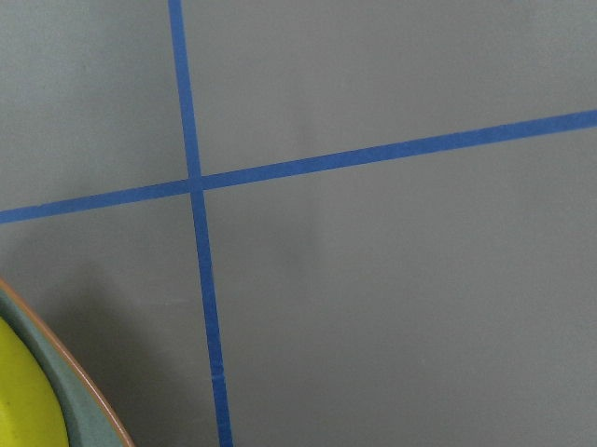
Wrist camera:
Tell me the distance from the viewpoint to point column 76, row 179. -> Approx. 33.3 cm
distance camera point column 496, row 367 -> Approx. 26.9 cm
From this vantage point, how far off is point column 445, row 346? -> Approx. 27.6 cm
